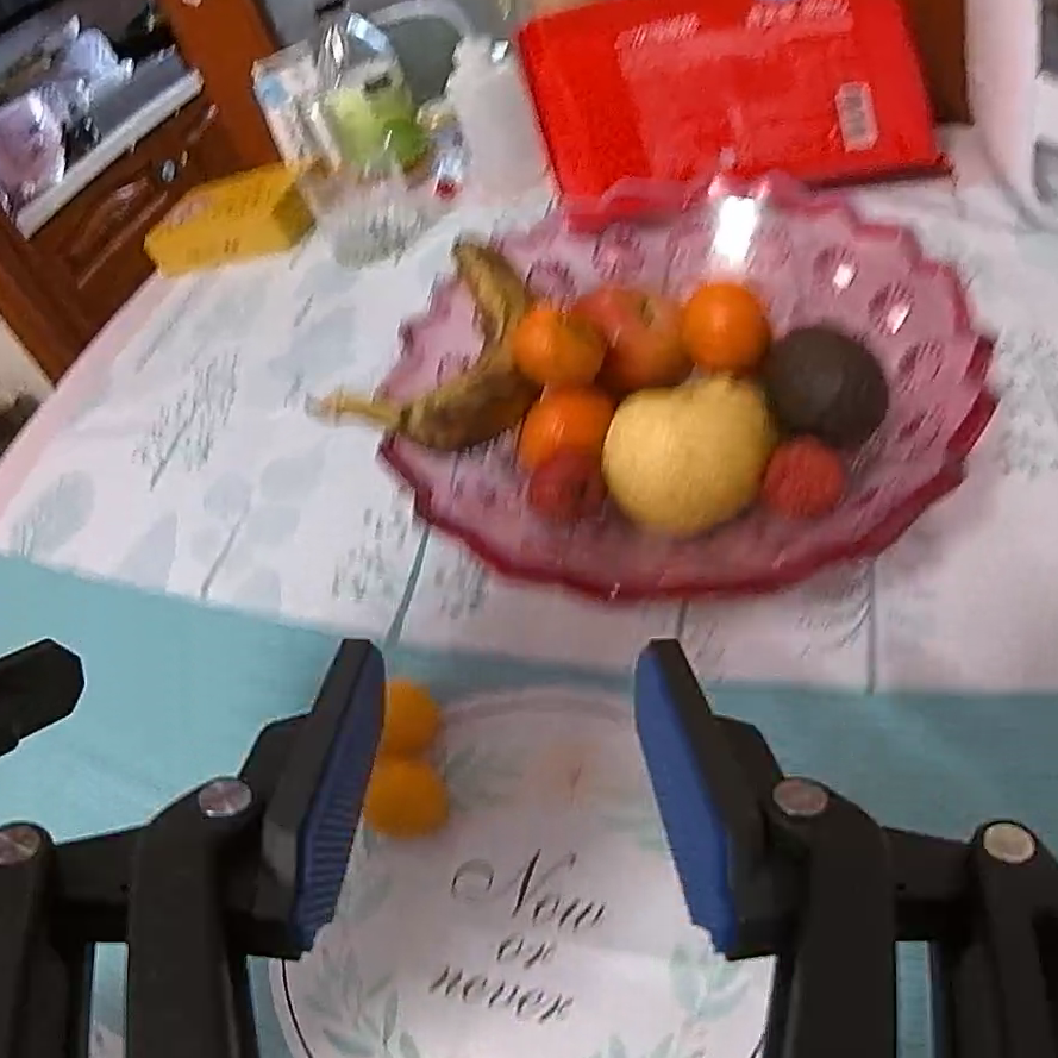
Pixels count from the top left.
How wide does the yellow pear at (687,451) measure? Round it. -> about 7 centimeters
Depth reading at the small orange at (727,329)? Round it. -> about 30 centimeters
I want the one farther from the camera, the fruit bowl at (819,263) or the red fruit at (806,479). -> the fruit bowl
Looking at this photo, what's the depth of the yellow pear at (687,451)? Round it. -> about 27 centimeters
